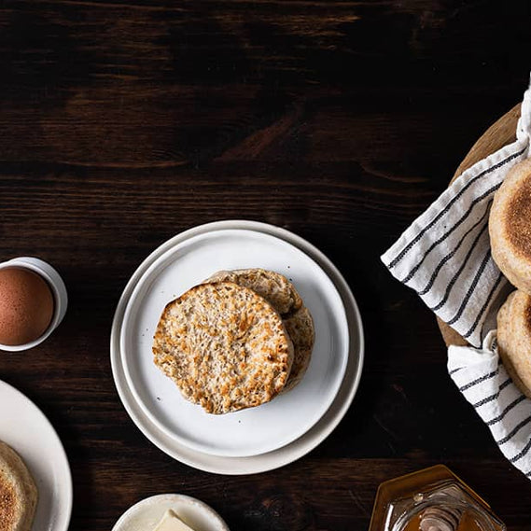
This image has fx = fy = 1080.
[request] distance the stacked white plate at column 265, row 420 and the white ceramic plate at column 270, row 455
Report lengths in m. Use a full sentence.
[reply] The real-world distance between the stacked white plate at column 265, row 420 and the white ceramic plate at column 270, row 455 is approximately 0.025 m.
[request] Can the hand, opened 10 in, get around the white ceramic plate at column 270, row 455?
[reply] Yep.
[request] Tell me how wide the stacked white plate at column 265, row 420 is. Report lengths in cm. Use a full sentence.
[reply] The real-world width of the stacked white plate at column 265, row 420 is close to 16.2 cm.
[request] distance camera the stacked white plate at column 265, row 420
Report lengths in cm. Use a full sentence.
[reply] The estimated depth of the stacked white plate at column 265, row 420 from the camera is 69.2 cm.
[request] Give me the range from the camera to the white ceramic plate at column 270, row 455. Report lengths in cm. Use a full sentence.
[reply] The z-distance from the camera to the white ceramic plate at column 270, row 455 is 69.9 cm.
